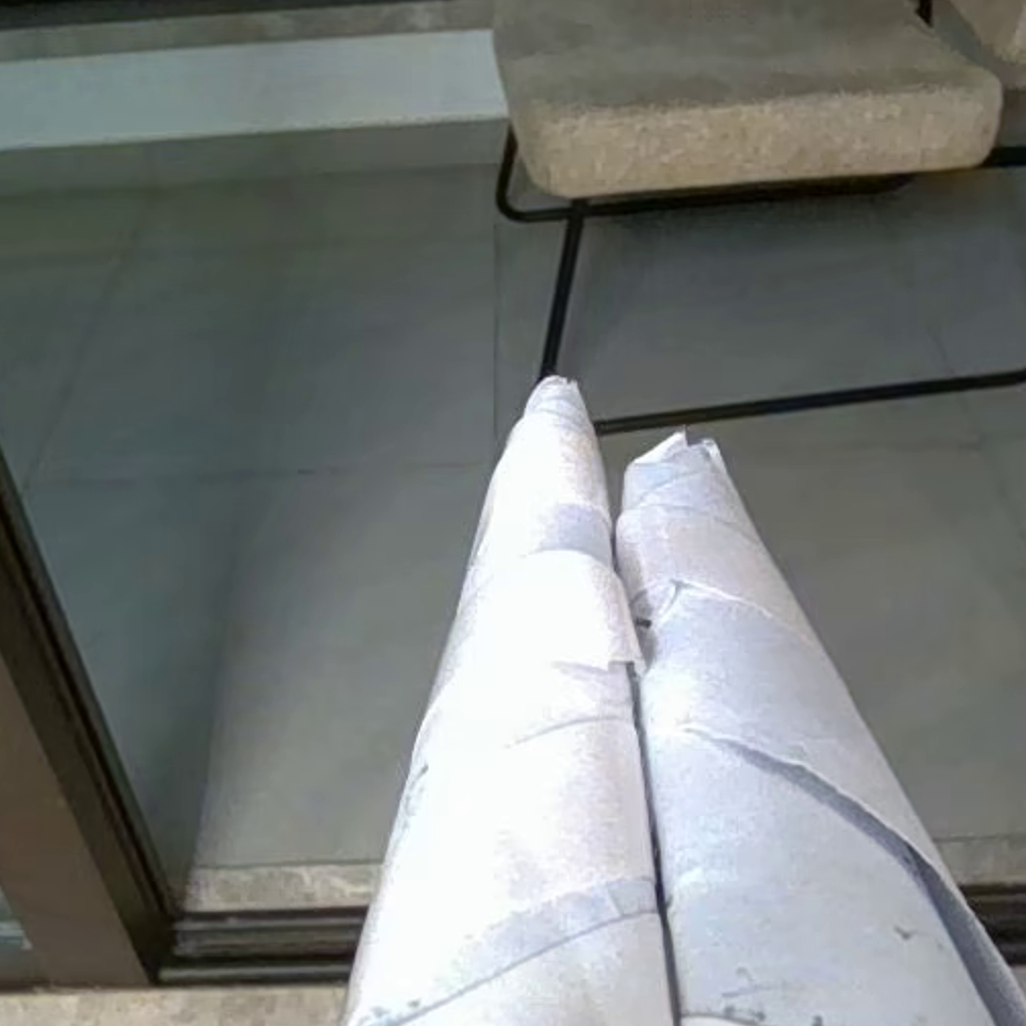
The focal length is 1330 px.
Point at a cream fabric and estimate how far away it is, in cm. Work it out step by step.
Pixel: (725, 64)
Edge pixels: (501, 76), (942, 42)
Apparent size = sqrt((942 - 501)^2 + (76 - 42)^2) = 442 px
Actual size: about 52.1 cm
Distance = focal length * actual size / apparent size = 1330 * 52.1 / 442 = 156.8 cm
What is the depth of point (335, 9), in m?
2.112
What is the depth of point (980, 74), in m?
1.482
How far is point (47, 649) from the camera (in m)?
0.926
